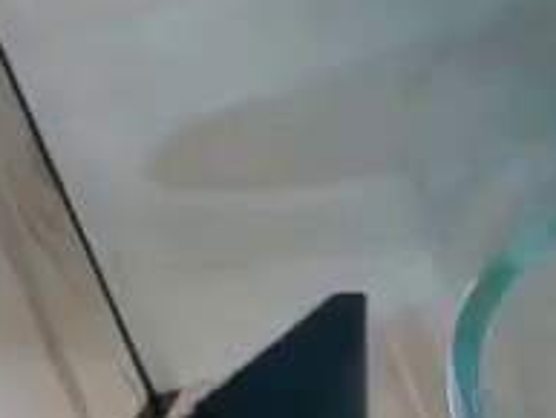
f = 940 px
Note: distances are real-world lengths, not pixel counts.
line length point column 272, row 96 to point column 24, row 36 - 0.068 m
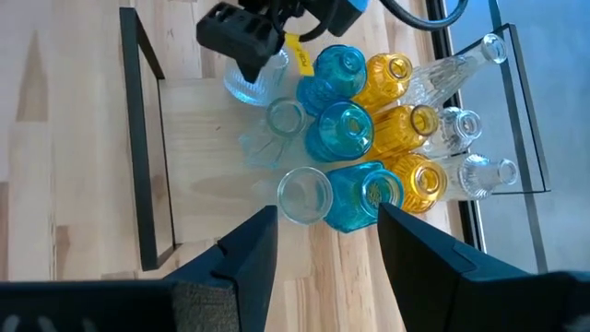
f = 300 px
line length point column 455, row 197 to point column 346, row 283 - 0.196 m
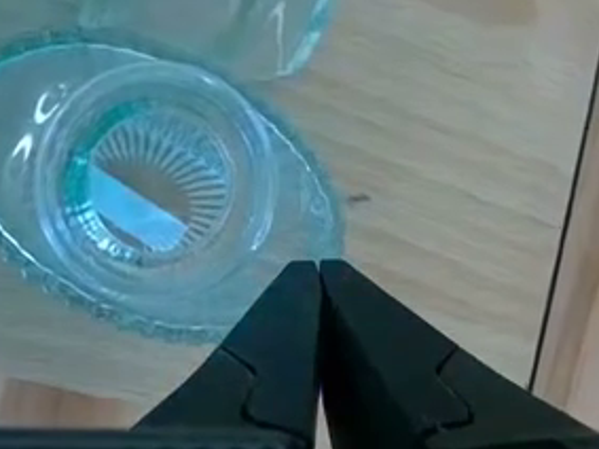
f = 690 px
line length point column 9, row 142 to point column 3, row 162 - 0.005 m
